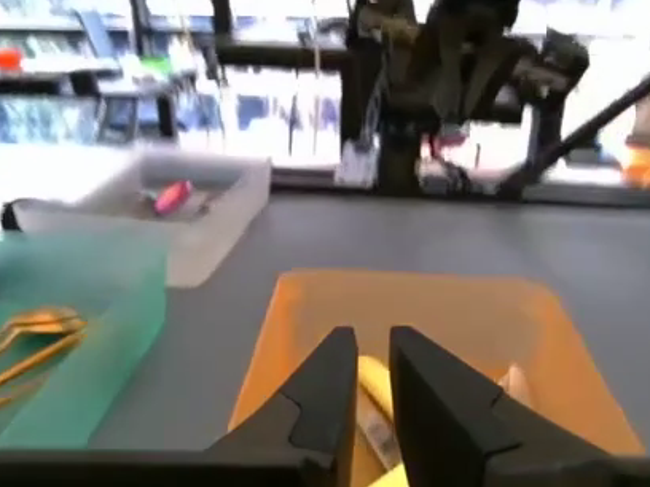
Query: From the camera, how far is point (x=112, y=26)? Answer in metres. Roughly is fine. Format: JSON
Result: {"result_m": 3.09}
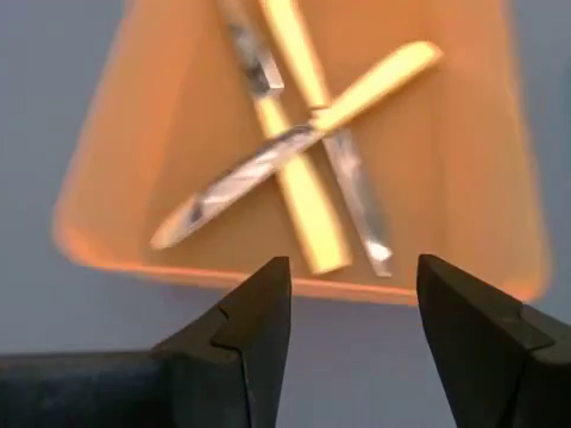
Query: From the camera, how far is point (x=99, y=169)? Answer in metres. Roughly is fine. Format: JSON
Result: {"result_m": 0.16}
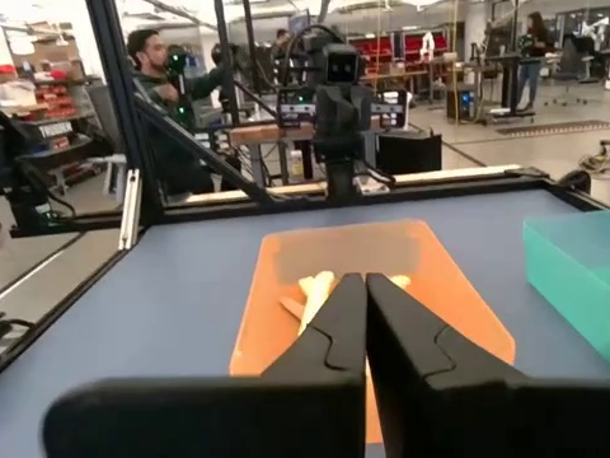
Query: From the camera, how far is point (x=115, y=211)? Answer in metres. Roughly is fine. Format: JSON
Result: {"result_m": 0.81}
